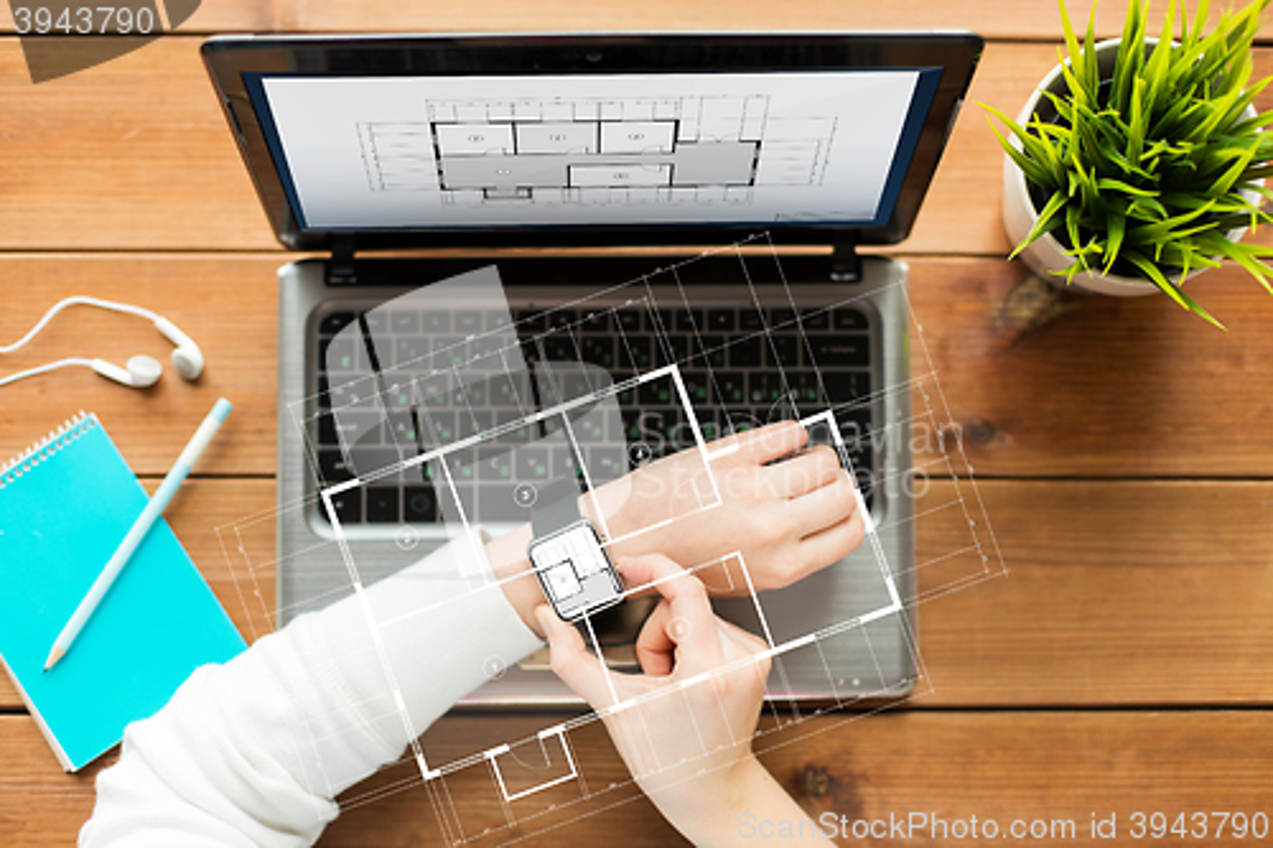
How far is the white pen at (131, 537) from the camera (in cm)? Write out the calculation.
Opposite edges: (228, 400), (45, 669)
True size parallel to the image plane ≈ 23.8 cm
Size in the image = sqrt((228 - 45)^2 + (669 - 400)^2) = 325 px
Focal length ≈ 870 px
Distance from the camera = focal length * true size / size in the image = 870 * 23.8 / 325 = 63.7 cm
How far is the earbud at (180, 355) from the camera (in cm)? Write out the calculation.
Opposite edges: (161, 316), (191, 381)
True size parallel to the image plane ≈ 5.4 cm
Size in the image = sqrt((191 - 161)^2 + (381 - 316)^2) = 72 px
Distance from the camera = focal length * true size / size in the image = 870 * 5.4 / 72 = 65.2 cm
